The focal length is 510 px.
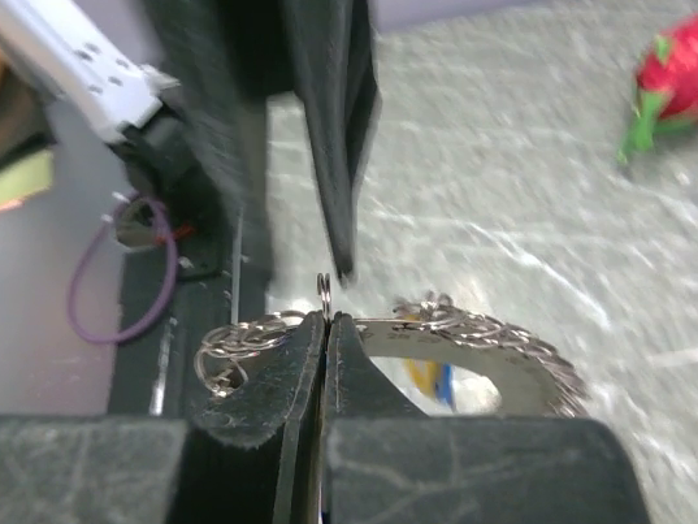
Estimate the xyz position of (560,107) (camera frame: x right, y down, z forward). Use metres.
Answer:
(0.244, -0.178, 0.585)

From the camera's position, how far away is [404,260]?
0.516 meters

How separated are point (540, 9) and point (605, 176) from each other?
295 mm

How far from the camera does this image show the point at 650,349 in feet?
1.414

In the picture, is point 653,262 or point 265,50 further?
point 653,262

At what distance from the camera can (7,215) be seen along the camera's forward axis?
0.645 meters

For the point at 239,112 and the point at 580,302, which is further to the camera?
the point at 580,302

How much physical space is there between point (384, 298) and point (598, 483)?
0.468 metres

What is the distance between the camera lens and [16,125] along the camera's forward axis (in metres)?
0.710

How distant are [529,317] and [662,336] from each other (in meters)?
0.109

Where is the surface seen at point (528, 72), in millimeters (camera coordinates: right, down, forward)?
(220, -233, 624)

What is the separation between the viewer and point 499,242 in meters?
0.508

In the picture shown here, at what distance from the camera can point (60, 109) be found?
29.06 inches

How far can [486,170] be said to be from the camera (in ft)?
1.827

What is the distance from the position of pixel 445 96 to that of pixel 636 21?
0.867 feet

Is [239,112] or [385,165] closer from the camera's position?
[239,112]

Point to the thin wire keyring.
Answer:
(325, 293)

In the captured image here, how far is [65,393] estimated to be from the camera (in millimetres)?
498

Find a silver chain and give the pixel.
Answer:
[494,336]
